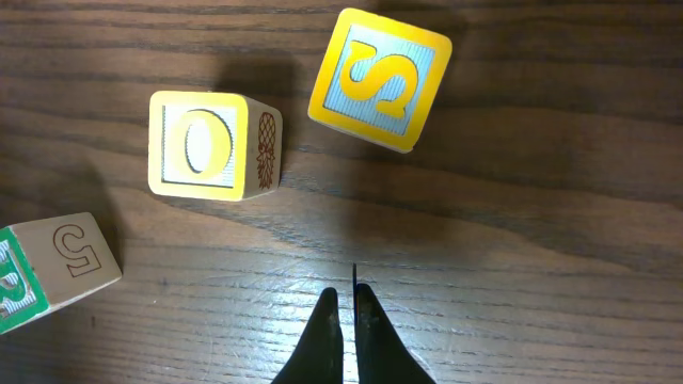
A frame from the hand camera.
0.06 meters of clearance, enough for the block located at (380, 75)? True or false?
true
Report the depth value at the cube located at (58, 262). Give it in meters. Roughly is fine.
It's roughly 0.12 meters from the lens.
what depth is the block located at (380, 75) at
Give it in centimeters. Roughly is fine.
About 9 centimeters.
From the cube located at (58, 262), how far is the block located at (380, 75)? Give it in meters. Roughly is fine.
Just about 0.12 meters.
